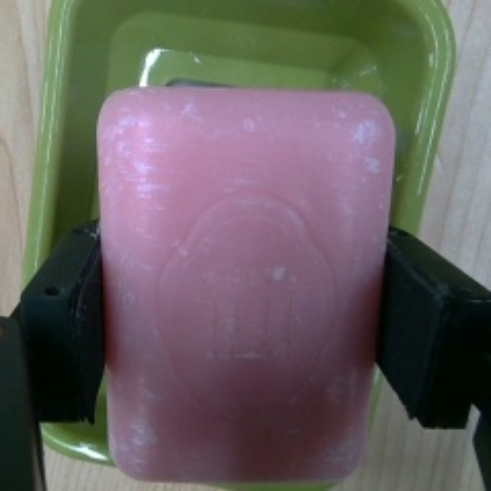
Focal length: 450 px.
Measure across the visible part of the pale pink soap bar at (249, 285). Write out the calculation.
Actual size ≈ 4.8 cm
Opposite edges: (105, 285), (379, 285)
Size in pixels = 379 − 105 = 274 px
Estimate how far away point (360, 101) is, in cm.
7.2
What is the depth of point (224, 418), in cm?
7.8
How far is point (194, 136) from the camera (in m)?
0.071
